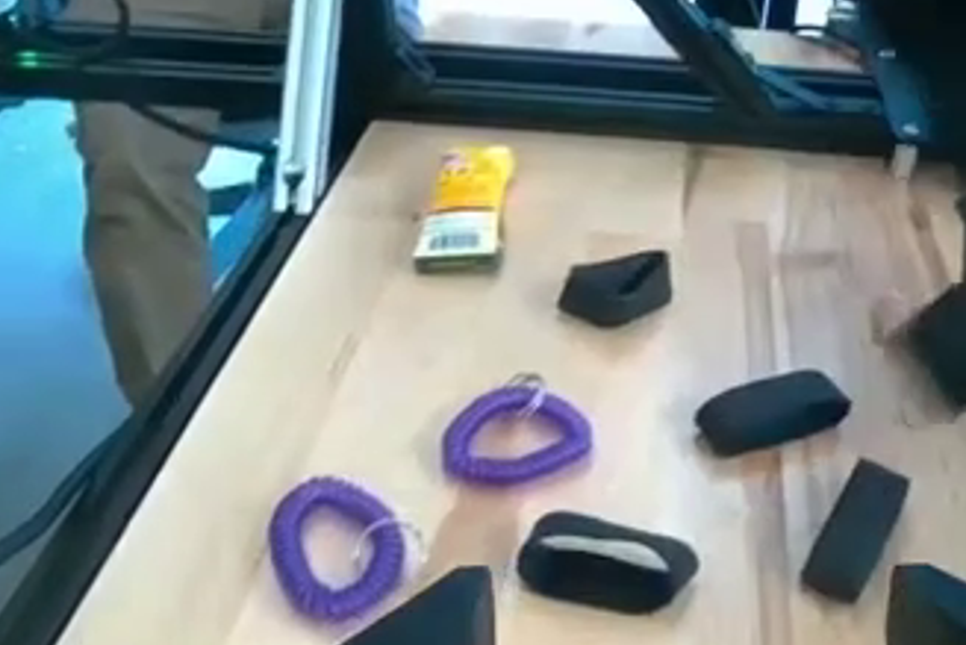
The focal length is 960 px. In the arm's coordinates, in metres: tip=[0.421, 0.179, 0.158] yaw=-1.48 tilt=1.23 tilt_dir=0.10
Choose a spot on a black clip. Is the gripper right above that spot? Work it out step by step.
Black clip: pixel (608, 566)
Where the gripper would land: below the image
Gap right in the image ≈ -0.017 m
Gap up in the image ≈ 0.135 m
Image right, in the arm's axes = (cos(yaw), sin(yaw)) = (cos(-1.48), sin(-1.48)) = (0.091, -0.996)
Image up, in the arm's axes = (-sin(yaw), cos(yaw)) = (0.996, 0.091)
Move = gap right × image right + gap up × image up = -0.017 × (0.091, -0.996) + 0.135 × (0.996, 0.091) = (0.133, 0.029) m
New position = tip + move = (0.421, 0.179) + (0.133, 0.029) = (0.554, 0.208) m
Length of the move = √(0.133² + 0.029²) = 0.136 m
Lined up (within 0.02 m)? 0.136 ≥ 0.02, so no
